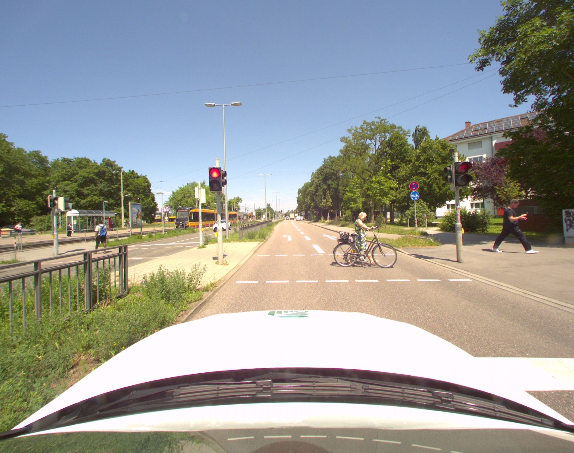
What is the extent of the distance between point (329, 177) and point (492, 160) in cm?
3528

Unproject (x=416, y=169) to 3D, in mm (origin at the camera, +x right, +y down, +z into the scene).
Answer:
(15504, -6723, 29764)

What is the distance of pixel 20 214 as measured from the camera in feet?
194

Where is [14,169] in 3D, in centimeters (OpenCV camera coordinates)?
(-6386, -1324, 5734)

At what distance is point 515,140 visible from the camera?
12840mm

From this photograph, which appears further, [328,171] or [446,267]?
[328,171]

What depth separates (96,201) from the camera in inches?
1963

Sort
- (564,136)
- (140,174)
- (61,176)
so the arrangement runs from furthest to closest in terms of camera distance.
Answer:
(140,174), (61,176), (564,136)

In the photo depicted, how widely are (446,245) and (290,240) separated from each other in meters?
8.54

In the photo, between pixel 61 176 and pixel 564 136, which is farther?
pixel 61 176

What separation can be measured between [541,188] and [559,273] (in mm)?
9301

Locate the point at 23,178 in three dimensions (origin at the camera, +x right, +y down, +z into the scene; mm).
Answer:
(-65620, -11952, 61212)

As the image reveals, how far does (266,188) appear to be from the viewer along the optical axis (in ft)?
137

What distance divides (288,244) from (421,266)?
24.7ft

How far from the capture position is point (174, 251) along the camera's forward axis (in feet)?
40.9

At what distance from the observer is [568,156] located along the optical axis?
10.3 m

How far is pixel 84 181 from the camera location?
52630 mm

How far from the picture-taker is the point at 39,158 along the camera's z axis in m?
62.8

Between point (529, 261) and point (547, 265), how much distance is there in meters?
0.63

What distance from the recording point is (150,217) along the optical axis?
70412mm

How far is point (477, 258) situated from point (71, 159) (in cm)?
7101

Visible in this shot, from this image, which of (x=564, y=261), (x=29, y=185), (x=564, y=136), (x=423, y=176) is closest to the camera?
(x=564, y=261)

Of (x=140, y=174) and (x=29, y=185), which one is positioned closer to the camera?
(x=29, y=185)
